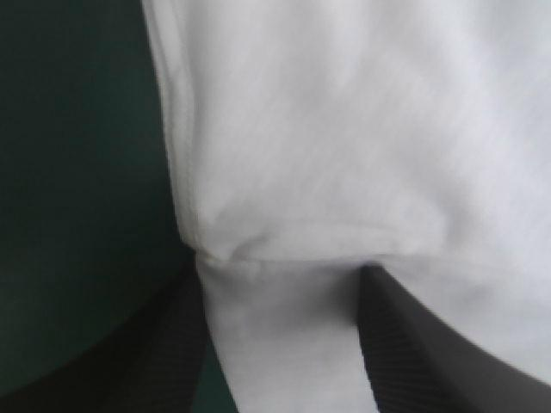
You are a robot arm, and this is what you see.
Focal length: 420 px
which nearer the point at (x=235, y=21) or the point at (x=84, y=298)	The point at (x=235, y=21).
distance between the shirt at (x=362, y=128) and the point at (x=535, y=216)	5.3 cm.
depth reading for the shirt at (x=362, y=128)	10.2 cm.
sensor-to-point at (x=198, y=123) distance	9.9 cm.
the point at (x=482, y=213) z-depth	11.1 cm.
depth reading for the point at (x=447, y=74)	9.9 cm.
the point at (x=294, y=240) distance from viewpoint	11.0 cm.
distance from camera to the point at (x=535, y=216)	11.2 cm.
